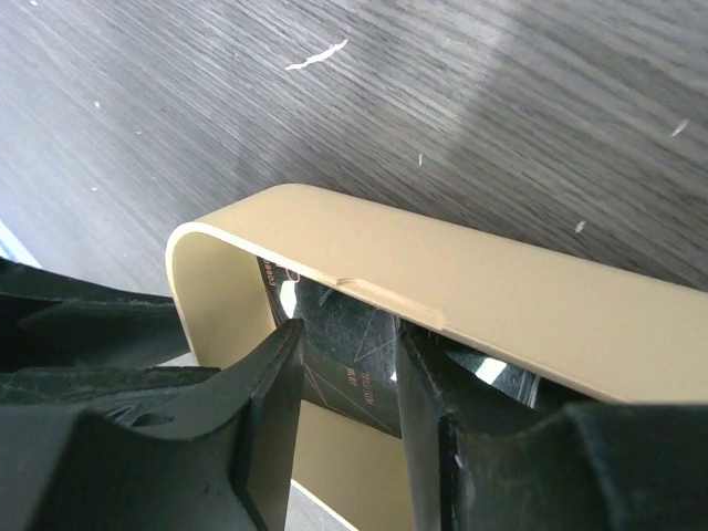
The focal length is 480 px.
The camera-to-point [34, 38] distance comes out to 0.252m.
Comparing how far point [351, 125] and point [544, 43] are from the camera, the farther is point [351, 125].
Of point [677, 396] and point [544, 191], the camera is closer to point [677, 396].
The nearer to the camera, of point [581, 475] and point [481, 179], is point [581, 475].
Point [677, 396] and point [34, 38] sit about 0.315m from each other.
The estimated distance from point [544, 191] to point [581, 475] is 0.085m.
